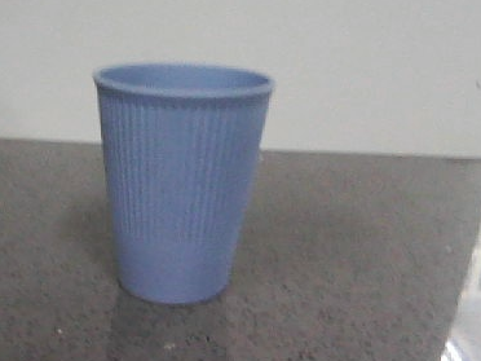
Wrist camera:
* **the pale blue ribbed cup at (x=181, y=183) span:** 12 centimeters
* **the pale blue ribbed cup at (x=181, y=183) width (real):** 7 centimeters
